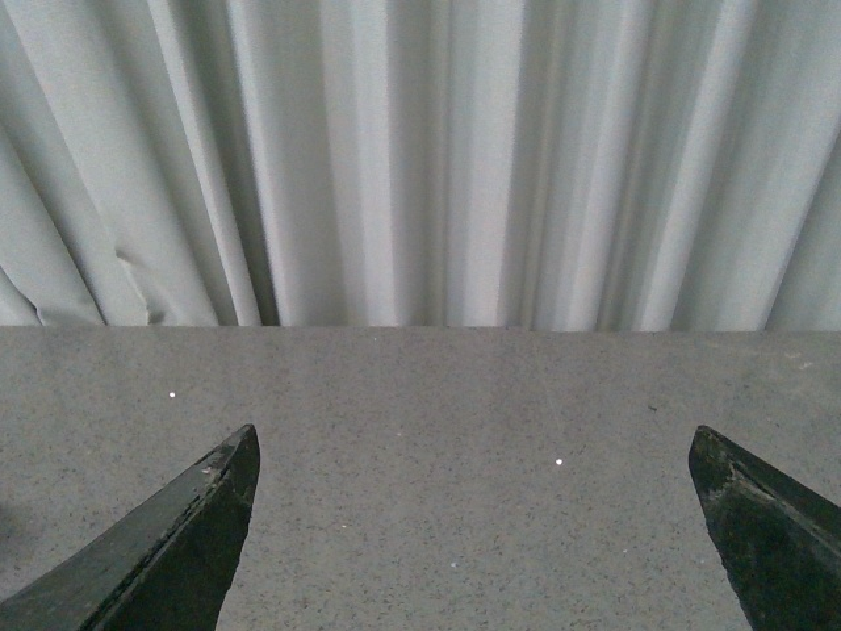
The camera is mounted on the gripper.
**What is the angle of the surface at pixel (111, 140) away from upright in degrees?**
2°

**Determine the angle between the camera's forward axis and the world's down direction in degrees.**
60°

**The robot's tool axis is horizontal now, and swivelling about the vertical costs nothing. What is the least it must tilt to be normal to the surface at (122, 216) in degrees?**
11°

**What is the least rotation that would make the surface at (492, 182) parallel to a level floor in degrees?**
88°

